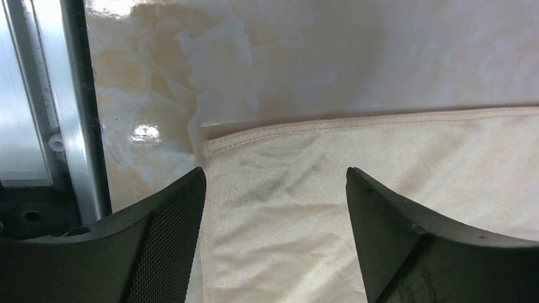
forward distance from the fingertips along the gripper's axis to the cloth located at (474, 161) (inches)	1.5
required lateral move for the cloth located at (474, 161)	right
